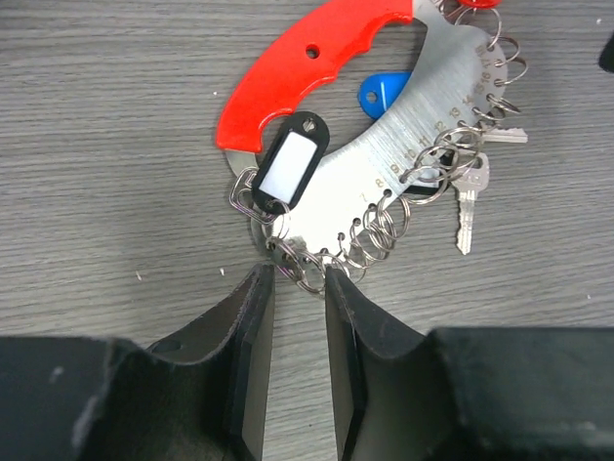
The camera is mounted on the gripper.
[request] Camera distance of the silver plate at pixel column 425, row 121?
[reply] About 179 millimetres.
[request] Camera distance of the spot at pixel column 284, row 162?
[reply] About 165 millimetres.
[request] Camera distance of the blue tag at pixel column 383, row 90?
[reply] About 182 millimetres.
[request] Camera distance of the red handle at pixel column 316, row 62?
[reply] About 168 millimetres.
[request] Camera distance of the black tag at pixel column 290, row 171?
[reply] About 166 millimetres.
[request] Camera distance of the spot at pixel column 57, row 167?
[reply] About 153 millimetres.
